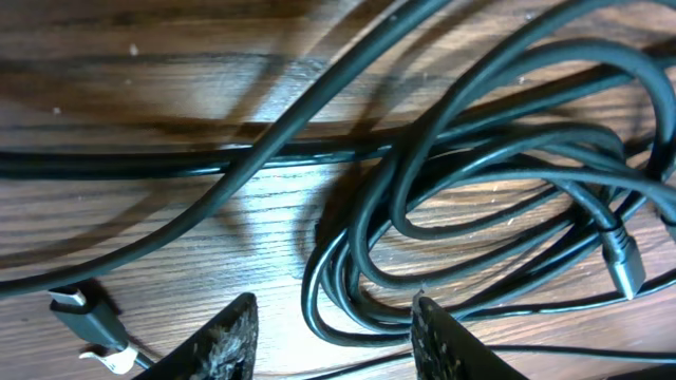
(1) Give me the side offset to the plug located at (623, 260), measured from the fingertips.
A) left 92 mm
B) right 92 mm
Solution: B
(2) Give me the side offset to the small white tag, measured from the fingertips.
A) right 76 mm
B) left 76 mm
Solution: B
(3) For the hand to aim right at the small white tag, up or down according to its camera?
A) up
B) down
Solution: B
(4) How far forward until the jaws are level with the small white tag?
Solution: 9 mm
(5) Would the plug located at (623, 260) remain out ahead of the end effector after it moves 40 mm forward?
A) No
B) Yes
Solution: A
